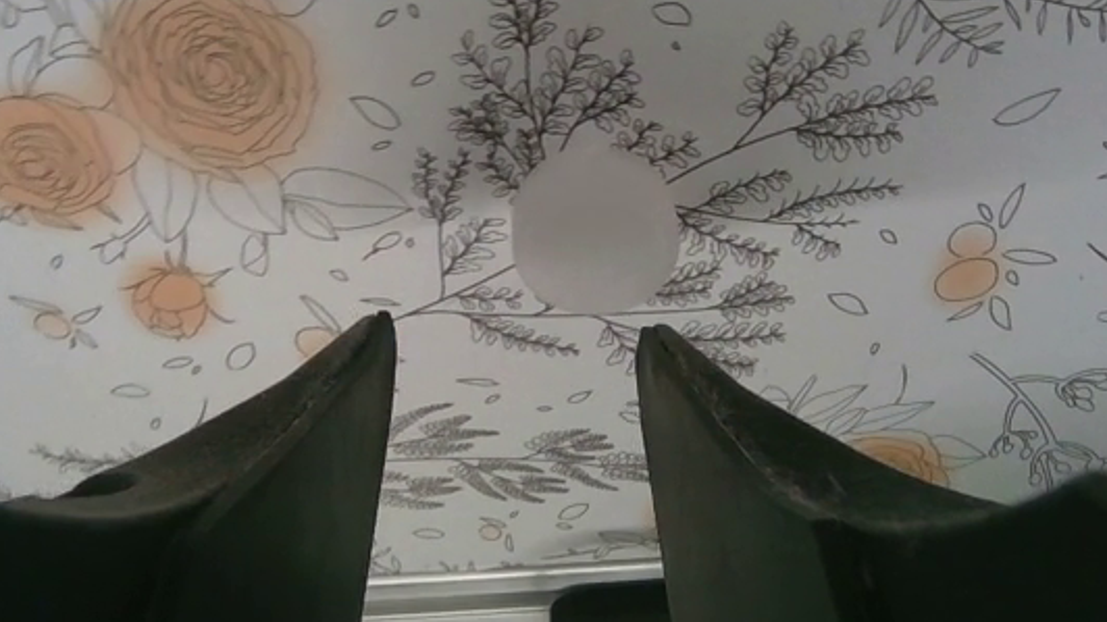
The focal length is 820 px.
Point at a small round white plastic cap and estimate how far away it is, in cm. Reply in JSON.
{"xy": [591, 213], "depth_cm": 16.2}
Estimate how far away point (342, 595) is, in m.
0.107
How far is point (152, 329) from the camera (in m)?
0.183
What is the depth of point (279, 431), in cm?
9.1
